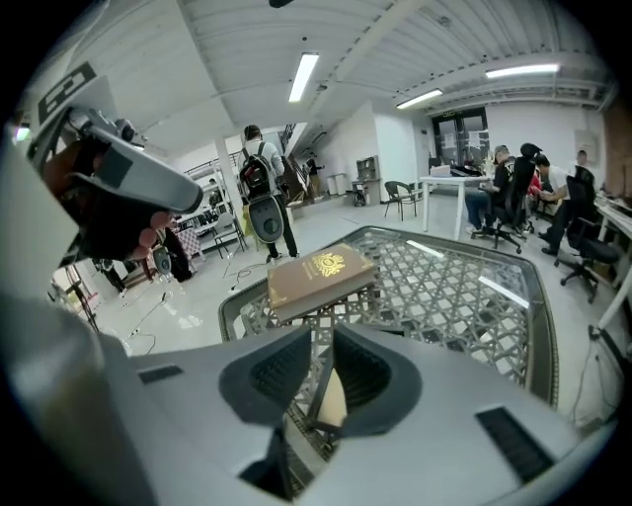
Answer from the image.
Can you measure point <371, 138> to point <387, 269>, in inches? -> 166.8in.
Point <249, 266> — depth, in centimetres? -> 203.7cm.
